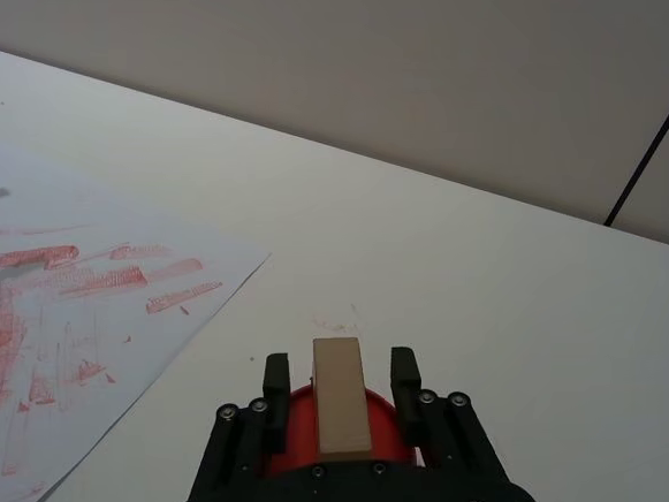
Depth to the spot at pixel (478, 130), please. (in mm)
about 360 millimetres

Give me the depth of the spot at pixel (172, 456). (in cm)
about 18.4 centimetres

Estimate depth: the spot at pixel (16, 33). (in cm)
about 46.7 centimetres

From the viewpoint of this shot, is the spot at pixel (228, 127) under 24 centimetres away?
nope

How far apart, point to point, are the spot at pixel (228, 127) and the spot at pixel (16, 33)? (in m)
about 0.271 metres

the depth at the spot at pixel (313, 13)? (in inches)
about 13.9 inches

